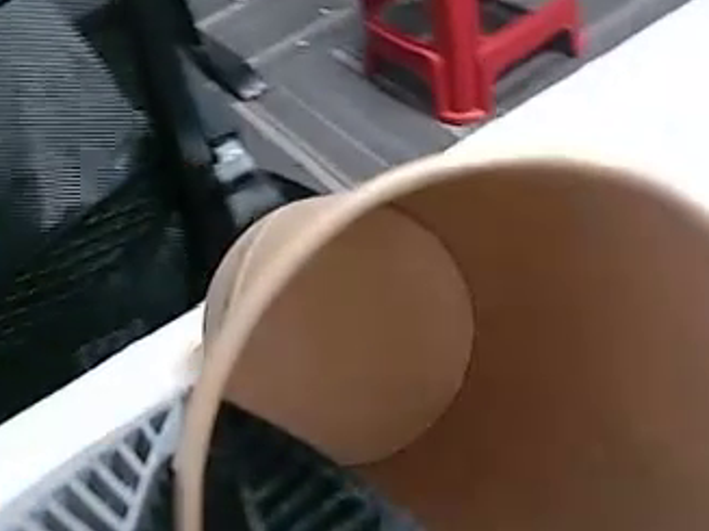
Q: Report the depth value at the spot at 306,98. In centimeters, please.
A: About 180.4 centimeters.
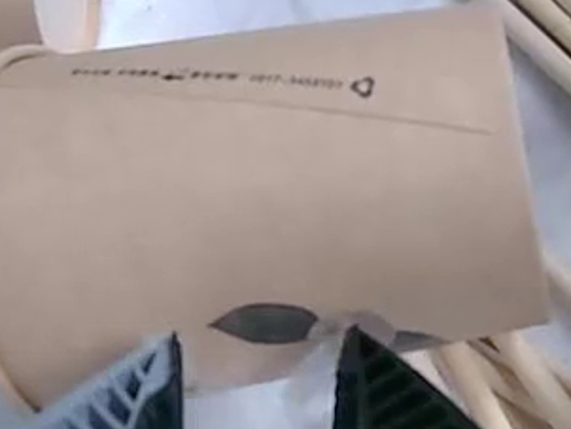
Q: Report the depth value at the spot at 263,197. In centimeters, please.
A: About 12.4 centimeters.
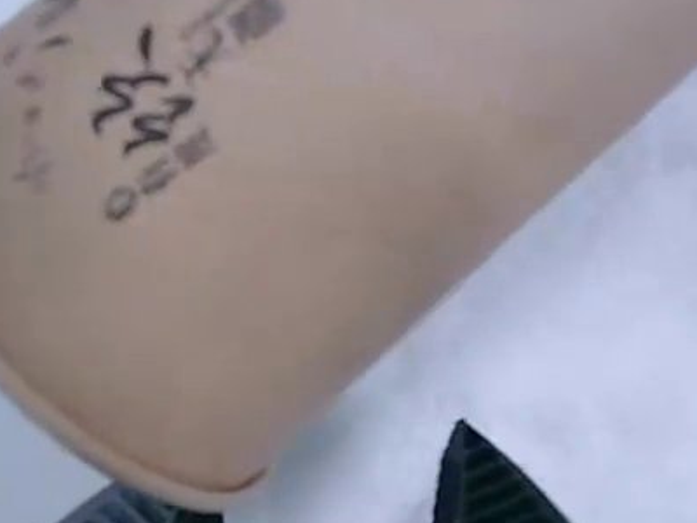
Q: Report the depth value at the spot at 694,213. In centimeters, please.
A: About 13.8 centimeters.
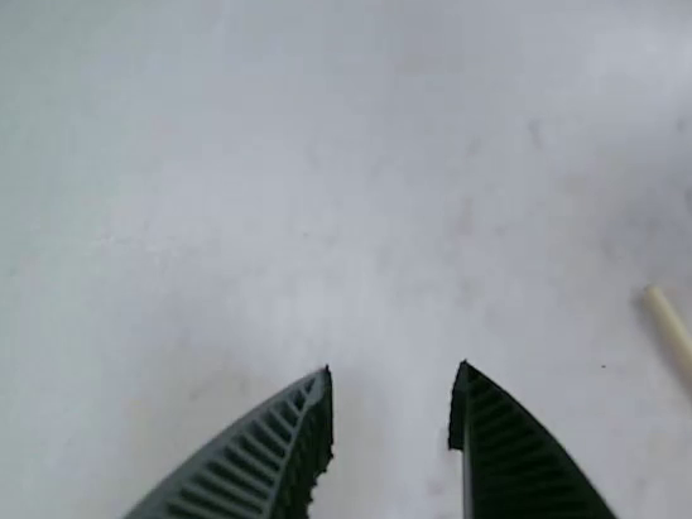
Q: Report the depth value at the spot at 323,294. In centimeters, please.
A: About 21.1 centimeters.
